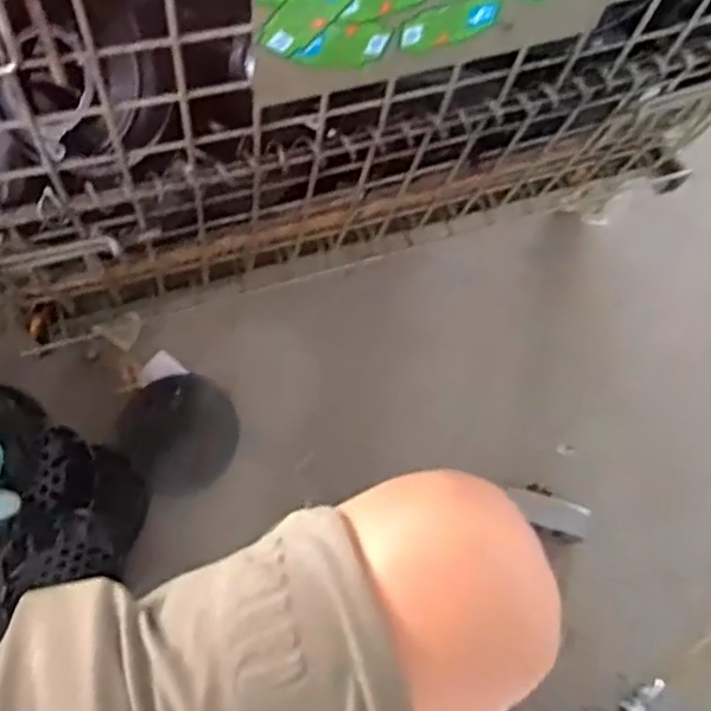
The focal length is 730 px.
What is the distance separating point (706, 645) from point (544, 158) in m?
0.54

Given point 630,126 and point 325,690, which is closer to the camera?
point 325,690

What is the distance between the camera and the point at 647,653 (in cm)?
85.3

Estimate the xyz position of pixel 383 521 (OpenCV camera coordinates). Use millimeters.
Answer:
(9, 80, 388)

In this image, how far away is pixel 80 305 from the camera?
0.76m

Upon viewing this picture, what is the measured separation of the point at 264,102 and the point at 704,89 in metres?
0.45

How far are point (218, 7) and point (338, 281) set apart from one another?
1.370 feet

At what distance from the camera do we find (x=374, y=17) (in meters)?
0.44

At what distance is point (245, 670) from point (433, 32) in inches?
15.33

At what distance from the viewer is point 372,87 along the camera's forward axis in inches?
19.92

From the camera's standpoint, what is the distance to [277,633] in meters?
0.36

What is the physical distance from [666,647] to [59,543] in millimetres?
640

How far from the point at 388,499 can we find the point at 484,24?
0.31 meters

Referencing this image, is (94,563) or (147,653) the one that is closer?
(147,653)

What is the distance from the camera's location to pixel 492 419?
3.025 feet

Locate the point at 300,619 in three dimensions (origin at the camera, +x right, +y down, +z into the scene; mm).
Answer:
(-30, 120, 361)

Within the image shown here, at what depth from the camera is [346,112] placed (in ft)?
1.72

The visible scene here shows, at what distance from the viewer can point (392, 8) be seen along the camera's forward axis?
43.7 cm

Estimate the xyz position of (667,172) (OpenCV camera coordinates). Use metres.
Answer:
(0.354, -0.223, 0.913)

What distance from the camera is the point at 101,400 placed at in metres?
0.87
